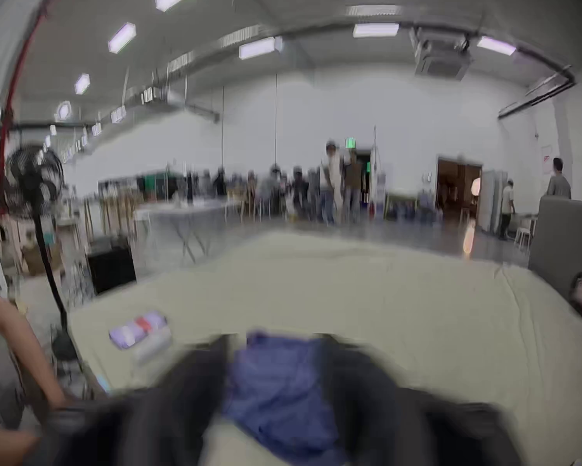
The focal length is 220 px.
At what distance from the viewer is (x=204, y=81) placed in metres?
7.24

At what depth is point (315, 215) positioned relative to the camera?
494.0 centimetres

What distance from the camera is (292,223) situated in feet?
15.20

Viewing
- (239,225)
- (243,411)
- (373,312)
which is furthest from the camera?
(239,225)

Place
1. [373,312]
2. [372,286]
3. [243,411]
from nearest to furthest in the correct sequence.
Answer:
[243,411]
[373,312]
[372,286]

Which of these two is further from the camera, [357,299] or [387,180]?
[387,180]

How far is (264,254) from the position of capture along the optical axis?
1114mm

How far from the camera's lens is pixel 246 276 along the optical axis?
851 mm

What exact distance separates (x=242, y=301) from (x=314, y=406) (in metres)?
0.44

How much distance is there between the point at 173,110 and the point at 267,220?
184.81 inches

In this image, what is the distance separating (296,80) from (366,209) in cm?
524.6

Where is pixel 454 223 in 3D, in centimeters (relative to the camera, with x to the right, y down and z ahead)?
(538.6, -33.2, 603.1)

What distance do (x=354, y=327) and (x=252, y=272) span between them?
487 millimetres

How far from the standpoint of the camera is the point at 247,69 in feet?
21.65

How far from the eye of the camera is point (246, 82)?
7.50 meters

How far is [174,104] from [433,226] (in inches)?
317.70

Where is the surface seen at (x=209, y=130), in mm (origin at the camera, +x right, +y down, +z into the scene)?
(-3472, -4518, 8530)

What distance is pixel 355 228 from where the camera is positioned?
14.695 ft

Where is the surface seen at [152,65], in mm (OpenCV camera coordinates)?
(-4423, -5680, 4965)

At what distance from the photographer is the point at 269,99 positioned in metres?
7.32

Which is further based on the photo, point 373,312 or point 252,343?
point 373,312

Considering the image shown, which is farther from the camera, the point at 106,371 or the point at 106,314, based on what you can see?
the point at 106,314

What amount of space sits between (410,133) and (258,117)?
5.38 meters
